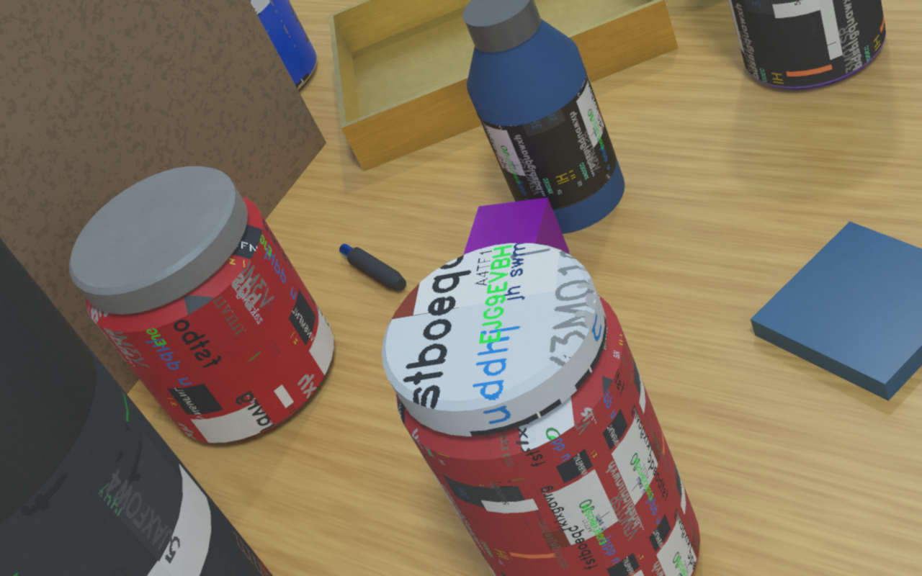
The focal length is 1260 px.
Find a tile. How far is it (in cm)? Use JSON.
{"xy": [853, 310], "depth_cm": 46.6}
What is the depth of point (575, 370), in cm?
34.2
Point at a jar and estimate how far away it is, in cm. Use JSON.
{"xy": [202, 304], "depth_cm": 49.4}
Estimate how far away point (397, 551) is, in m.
0.474
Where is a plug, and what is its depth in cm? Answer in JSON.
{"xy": [373, 267], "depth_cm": 58.8}
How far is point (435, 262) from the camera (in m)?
0.588
